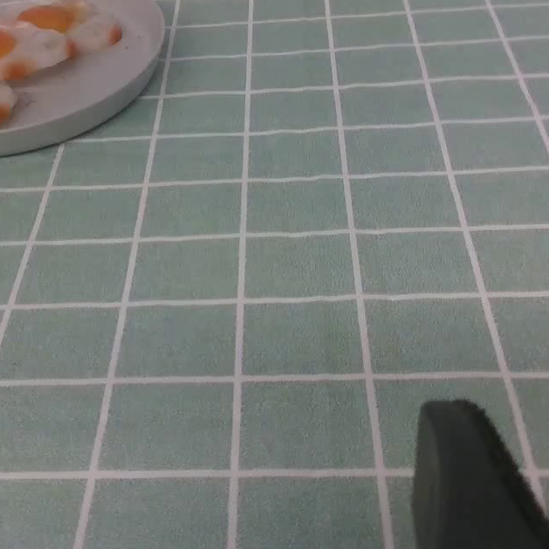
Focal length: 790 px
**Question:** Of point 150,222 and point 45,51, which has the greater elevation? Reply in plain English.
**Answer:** It's point 45,51.

